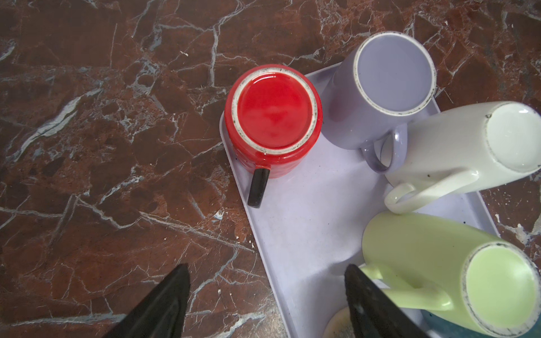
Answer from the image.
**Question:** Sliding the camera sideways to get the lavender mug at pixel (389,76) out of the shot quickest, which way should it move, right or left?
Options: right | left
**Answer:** left

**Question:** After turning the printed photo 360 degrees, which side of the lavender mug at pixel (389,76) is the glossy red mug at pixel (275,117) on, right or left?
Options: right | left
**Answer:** left

